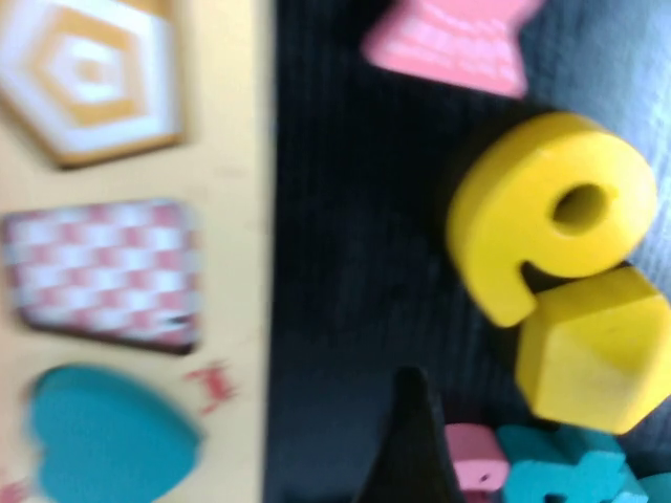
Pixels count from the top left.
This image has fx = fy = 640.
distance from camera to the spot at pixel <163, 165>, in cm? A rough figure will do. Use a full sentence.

Seen from the camera, the spot at pixel <163, 165> lies at a depth of 11 centimetres.

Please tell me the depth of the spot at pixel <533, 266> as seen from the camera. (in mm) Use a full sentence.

The estimated depth of the spot at pixel <533, 266> from the camera is 124 millimetres.

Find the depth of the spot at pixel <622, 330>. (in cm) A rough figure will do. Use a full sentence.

The z-distance from the camera to the spot at pixel <622, 330> is 12 centimetres.

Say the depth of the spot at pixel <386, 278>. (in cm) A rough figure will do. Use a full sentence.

The distance between the lens and the spot at pixel <386, 278> is 13 centimetres.

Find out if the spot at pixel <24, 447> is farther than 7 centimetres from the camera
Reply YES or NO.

YES.

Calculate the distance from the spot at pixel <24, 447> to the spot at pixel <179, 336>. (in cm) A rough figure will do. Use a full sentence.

distance from the spot at pixel <24, 447> to the spot at pixel <179, 336> is roughly 4 centimetres

